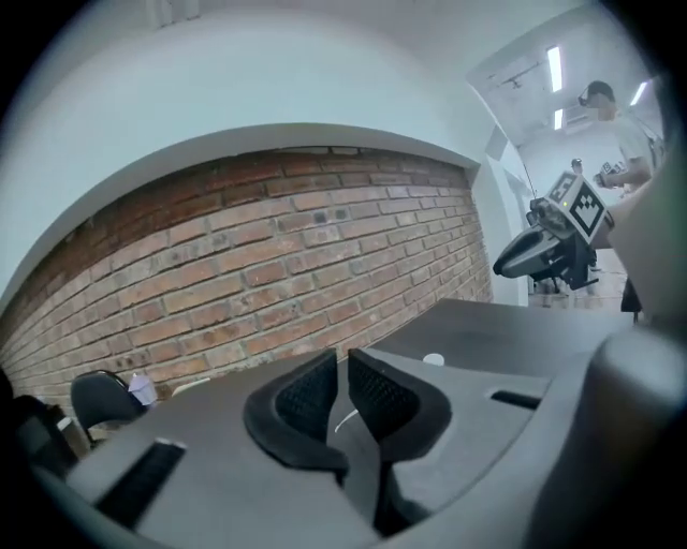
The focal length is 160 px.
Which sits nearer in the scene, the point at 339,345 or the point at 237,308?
the point at 237,308

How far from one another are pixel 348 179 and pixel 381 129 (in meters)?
0.20

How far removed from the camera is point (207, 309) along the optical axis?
0.35 metres

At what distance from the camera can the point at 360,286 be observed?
52.1 centimetres

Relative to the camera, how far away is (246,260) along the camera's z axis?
0.39 m

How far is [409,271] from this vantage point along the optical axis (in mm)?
612

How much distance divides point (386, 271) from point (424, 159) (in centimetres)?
67.9

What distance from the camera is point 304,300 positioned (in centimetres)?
45.0

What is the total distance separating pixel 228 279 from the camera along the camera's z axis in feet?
1.22

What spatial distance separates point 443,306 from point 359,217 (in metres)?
0.51

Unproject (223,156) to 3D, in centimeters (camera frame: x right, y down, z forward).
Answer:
(-32.1, -31.8, 32.3)

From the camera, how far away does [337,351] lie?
48.2 centimetres

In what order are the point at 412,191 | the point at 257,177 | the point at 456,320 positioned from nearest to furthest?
1. the point at 257,177
2. the point at 456,320
3. the point at 412,191

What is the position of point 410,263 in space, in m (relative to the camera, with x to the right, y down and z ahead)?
(0.269, -0.039, 0.615)

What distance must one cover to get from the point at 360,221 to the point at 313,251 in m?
0.19

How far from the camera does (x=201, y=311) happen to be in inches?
13.36

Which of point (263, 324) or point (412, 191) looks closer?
point (263, 324)
